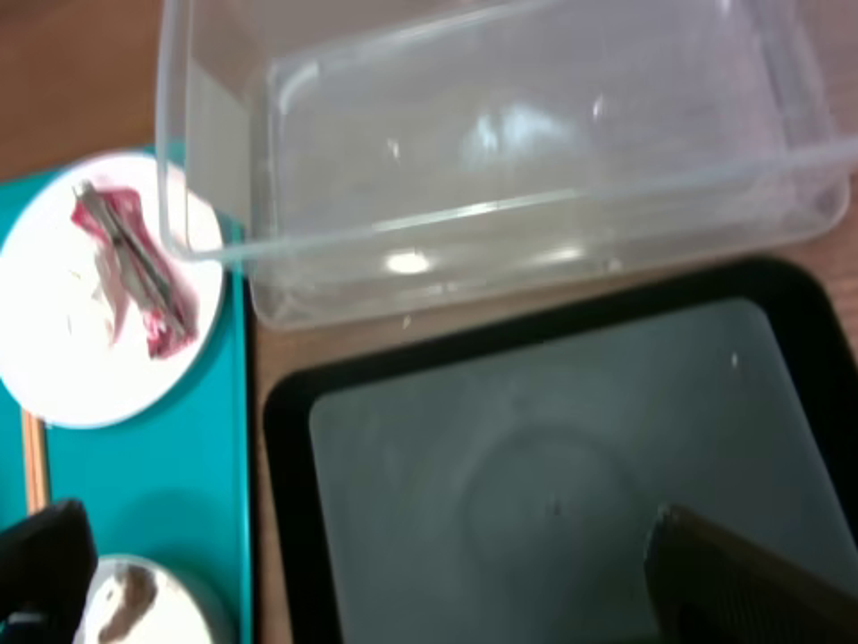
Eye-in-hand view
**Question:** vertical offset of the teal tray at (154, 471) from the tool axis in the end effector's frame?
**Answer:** The gripper's vertical error to the teal tray at (154, 471), expressed in its own frame, is 7 inches down.

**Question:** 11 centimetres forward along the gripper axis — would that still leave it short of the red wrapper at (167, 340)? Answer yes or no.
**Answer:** yes

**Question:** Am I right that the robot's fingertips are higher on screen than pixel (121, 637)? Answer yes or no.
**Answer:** Yes.

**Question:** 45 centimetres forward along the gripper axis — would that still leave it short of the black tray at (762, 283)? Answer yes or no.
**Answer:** no

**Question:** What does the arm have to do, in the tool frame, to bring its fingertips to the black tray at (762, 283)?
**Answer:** The TCP reaches the black tray at (762, 283) after a tool-frame translation of 7 inches to the right, 1 inch down and 7 inches forward.

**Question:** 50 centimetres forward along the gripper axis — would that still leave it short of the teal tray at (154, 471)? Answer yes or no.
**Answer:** no

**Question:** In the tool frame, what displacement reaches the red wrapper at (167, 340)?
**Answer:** In the end effector's own frame, reaching the red wrapper at (167, 340) takes a move of 5 inches to the left, 4 inches down and 10 inches forward.

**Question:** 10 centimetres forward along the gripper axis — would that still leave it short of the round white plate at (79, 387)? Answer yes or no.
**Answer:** yes

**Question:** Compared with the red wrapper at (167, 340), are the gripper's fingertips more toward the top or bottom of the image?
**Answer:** The gripper's fingertips are nearer the bottom of the image than the red wrapper at (167, 340).

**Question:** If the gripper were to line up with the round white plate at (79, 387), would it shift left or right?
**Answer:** It's left for the round white plate at (79, 387).

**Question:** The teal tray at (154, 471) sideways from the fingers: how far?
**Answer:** 5 inches to the left, more or less.

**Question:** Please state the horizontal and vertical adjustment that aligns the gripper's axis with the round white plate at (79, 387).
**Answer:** It's 8 inches to the left and 5 inches down.

